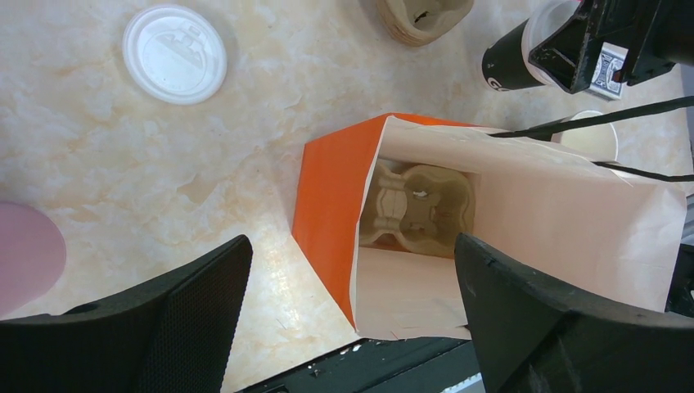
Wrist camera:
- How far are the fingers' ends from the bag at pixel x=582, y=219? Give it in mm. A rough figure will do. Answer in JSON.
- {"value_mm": 229}
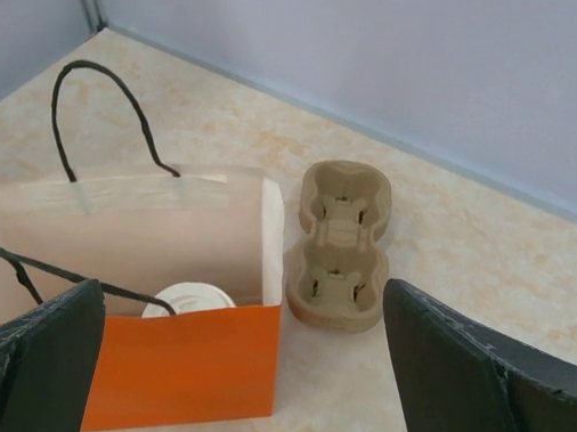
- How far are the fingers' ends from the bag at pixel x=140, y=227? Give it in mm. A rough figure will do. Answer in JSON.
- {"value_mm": 271}
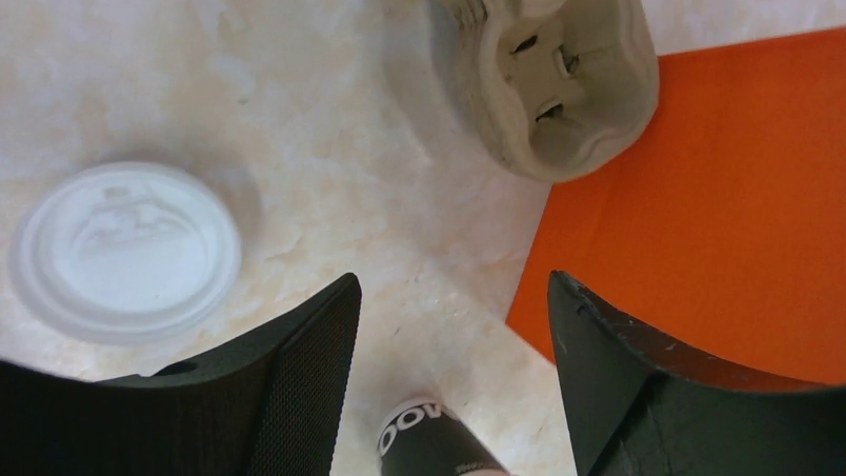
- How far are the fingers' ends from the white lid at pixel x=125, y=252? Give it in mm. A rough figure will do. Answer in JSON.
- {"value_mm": 184}
